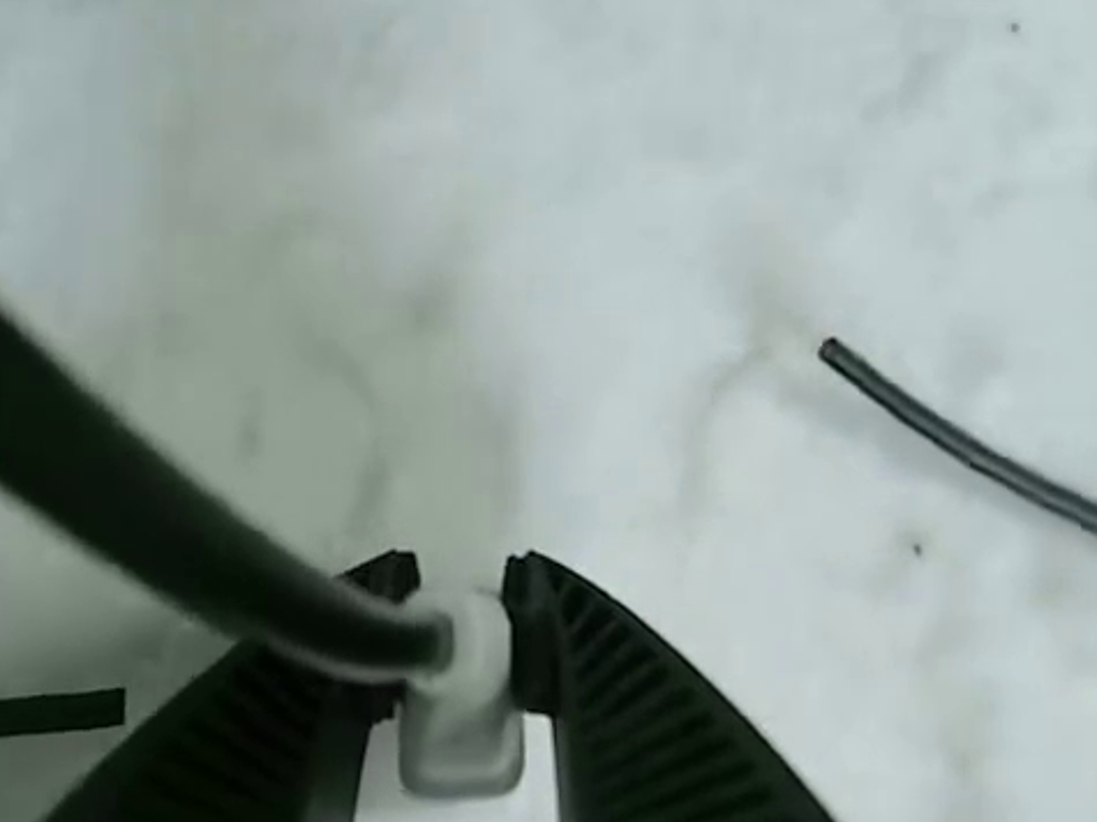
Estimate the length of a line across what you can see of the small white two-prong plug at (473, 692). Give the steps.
True size ≈ 1.2 cm
Opposite edges: (407, 692), (511, 692)
Apparent size = 511 - 407 = 104 px
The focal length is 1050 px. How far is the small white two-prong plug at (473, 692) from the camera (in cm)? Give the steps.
Distance from the camera = focal length * true size / apparent size = 1050 * 1.2 / 104 = 12.1 cm
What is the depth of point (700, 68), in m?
0.157
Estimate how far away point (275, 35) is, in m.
0.155
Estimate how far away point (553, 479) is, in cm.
16.0
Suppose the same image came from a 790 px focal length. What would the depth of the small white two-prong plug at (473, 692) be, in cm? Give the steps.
Distance from the camera = focal length * true size / apparent size = 790 * 1.2 / 104 = 9.1 cm
